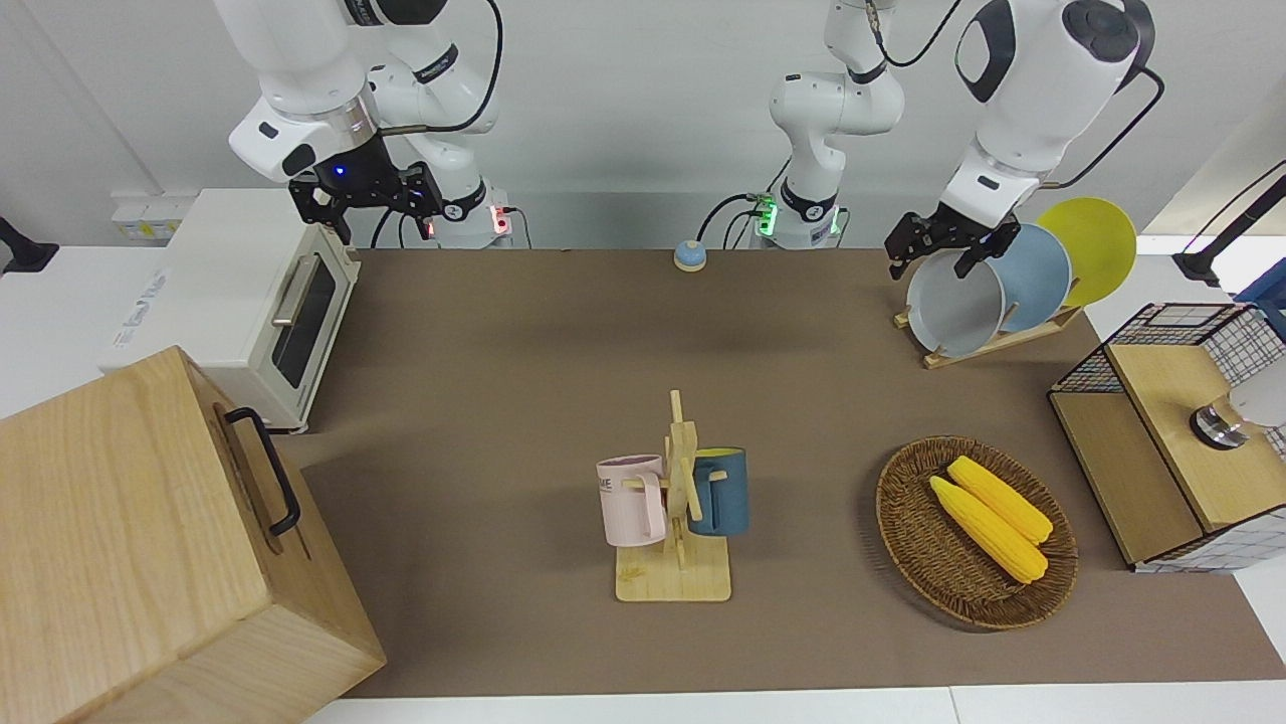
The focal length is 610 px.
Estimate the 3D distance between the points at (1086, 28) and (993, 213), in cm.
17.0
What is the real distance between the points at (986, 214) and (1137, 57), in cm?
20.9
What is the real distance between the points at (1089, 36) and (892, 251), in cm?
29.1
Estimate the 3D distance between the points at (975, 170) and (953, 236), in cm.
11.4
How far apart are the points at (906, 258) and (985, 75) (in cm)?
22.5
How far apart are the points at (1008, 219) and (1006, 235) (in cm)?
2.0
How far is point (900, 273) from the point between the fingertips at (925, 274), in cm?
5.0
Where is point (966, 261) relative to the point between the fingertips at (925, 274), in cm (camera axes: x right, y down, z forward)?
4.5, -1.3, -1.9
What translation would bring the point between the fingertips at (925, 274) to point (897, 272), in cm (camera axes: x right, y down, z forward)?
-4.7, 0.0, -2.0
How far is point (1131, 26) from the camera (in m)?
0.54
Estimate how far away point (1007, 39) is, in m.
0.60
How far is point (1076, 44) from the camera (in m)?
0.54
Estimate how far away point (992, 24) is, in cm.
61.4
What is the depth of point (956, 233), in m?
0.75
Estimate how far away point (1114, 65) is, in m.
0.54
